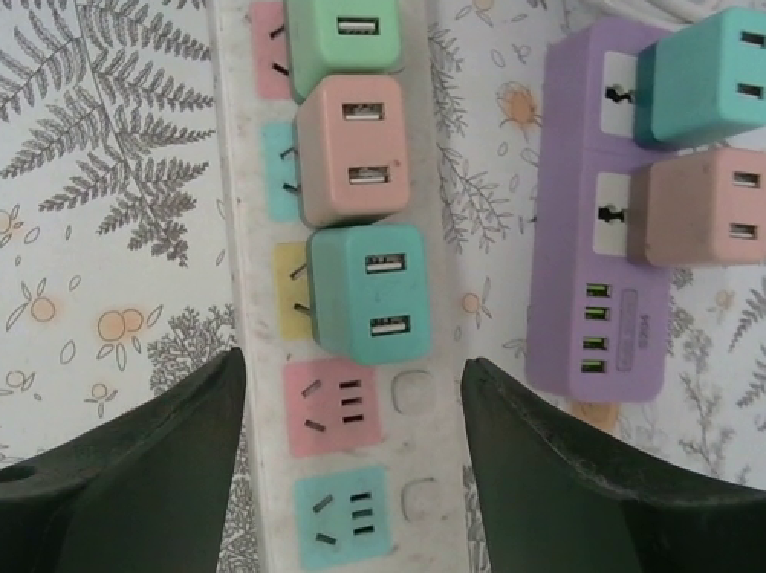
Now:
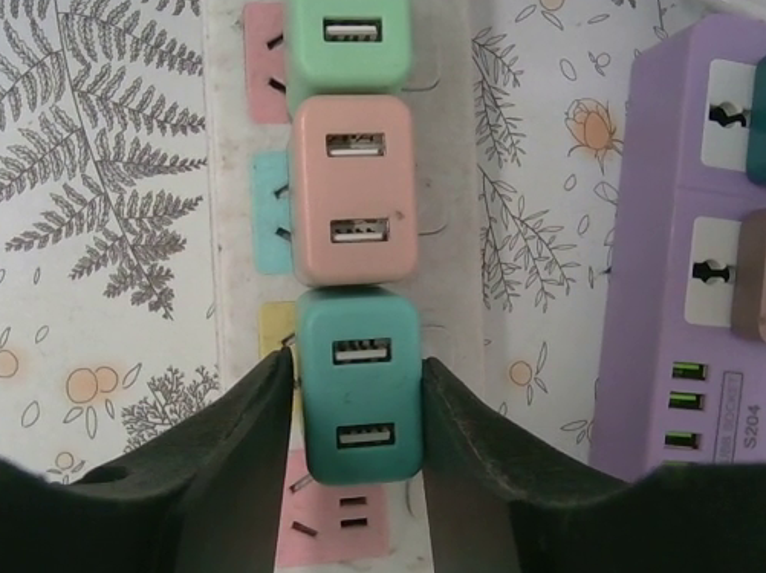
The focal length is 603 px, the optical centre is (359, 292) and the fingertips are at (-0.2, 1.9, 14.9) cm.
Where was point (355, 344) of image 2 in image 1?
[380, 258]
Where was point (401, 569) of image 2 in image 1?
[391, 453]
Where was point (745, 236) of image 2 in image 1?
[634, 186]
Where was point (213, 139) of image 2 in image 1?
[229, 112]
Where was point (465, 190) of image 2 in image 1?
[428, 152]
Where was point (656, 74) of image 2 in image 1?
[564, 62]
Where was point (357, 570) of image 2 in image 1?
[357, 456]
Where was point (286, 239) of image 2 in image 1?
[292, 192]
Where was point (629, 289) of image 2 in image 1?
[550, 232]
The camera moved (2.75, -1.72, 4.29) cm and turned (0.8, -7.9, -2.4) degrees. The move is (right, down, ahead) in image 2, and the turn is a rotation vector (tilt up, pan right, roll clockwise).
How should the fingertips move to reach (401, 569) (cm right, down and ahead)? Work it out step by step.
Match in image 1: (391, 453)
Lens distortion: small
With the camera's turn undone = (391, 453) rotated by (-0.8, 7.9, 2.4) degrees = (469, 468)
Shift in y = 468 - 569 = -101 px
Pixels from centre = 468 - 292 = 176 px
Depth = (focal length * move down - pixels from centre * move ahead) / shift = (603 * (-1.72) - 176 * 4.29) / (-101) = (-1037.16 - 755.04) / (-101) = -1792.2 / (-101) = 17.7 cm
Right of the camera = (x - centre x) * depth / focal length = (401 - 359) * 17.7 / 603 = 1.2 cm
Down from the camera = (y - centre y) * depth / focal length = (569 - 292) * 17.7 / 603 = 8.1 cm
From the fingertips = (right, down, depth) - fingertips = (1.2, 8.1, 17.7) - (-0.2, 1.9, 14.9) = (1.4, 6.2, 2.8) cm
Would closing now pinch that exact spot? no
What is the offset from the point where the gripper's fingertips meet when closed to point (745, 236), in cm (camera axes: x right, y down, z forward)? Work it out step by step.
Match in image 1: (634, 186)
Lens distortion: small
With the camera's turn undone = (634, 186) rotated by (-0.8, 7.9, 2.4) degrees = (746, 201)
Shift in y = 201 - 236 = -35 px
Pixels from centre = 201 - 292 = -91 px
Depth = (focal length * move down - pixels from centre * move ahead) / shift = (603 * (-1.72) - (-91) * 4.29) / (-35) = (-1037.16 - (-390.39)) / (-35) = -646.77 / (-35) = 18.5 cm
Right of the camera = (x - centre x) * depth / focal length = (745 - 359) * 18.5 / 603 = 11.8 cm
Down from the camera = (y - centre y) * depth / focal length = (236 - 292) * 18.5 / 603 = -1.7 cm
From the fingertips = (right, down, depth) - fingertips = (11.8, -1.7, 18.5) - (-0.2, 1.9, 14.9) = (12.0, -3.6, 3.6) cm
Would closing now pinch that exact spot? no
